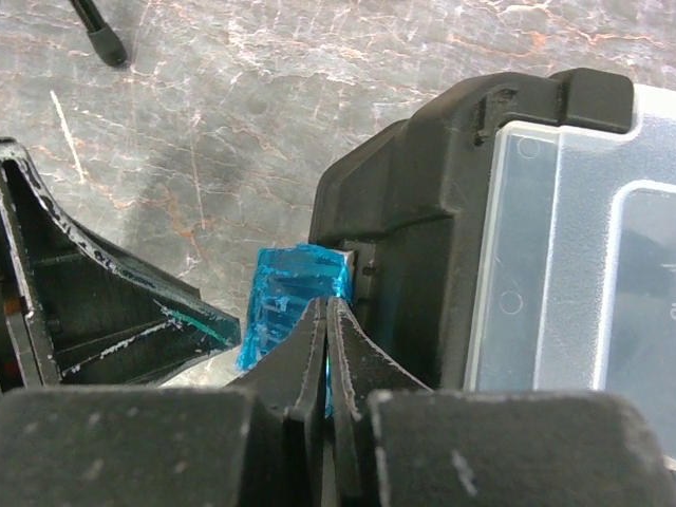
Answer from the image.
depth check: the spot at (367, 386) beyond the spot at (36, 332)?
A) Yes
B) No
B
Can you tell how far the spot at (563, 254) is from the camera?
A) 18.2 cm
B) 12.3 cm
B
Could you estimate how far the spot at (601, 96) is from the camera?
A) 12.7 cm
B) 8.2 cm
C) 5.3 cm
A
